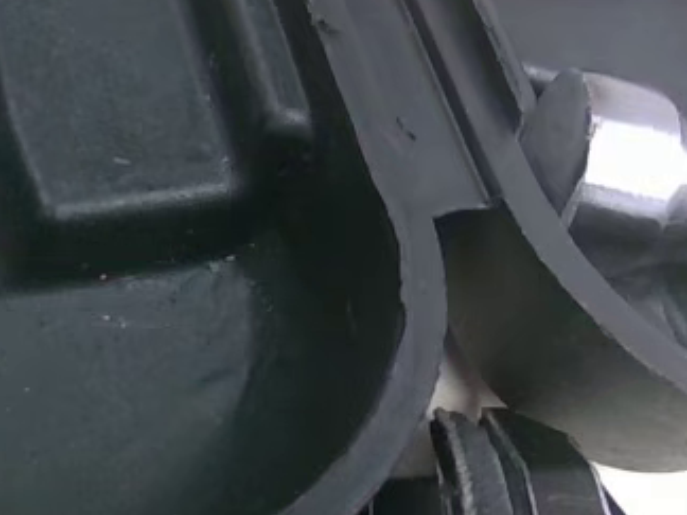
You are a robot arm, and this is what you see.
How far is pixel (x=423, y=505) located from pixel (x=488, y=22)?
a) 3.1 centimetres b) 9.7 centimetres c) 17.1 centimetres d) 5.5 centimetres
d
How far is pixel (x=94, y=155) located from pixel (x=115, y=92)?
0.9 centimetres
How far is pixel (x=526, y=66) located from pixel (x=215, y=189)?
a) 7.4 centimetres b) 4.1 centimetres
b
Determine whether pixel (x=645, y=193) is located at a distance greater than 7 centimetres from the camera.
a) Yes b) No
a
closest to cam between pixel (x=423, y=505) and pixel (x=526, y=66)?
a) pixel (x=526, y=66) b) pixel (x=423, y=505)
b
